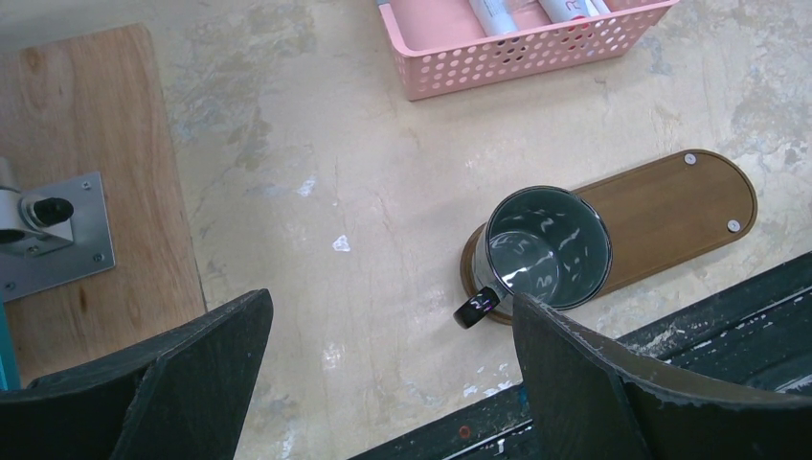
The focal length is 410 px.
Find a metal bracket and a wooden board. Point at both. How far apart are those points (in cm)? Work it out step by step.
Metal bracket: at (32, 275), depth ~ 36.3 cm
Wooden board: at (666, 205), depth ~ 39.7 cm
Gap across the image ~ 58.8 cm
Depth gap = 39.7 - 36.3 = 3.4 cm
Distance = sqrt(gap across the image**2 + depth gap**2) = sqrt(58.8**2 + 3.4**2) = 58.9 cm
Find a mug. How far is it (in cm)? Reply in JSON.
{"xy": [542, 253], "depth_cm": 35.8}
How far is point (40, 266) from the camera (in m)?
0.365
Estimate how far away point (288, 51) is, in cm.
46.3
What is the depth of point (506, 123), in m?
0.447
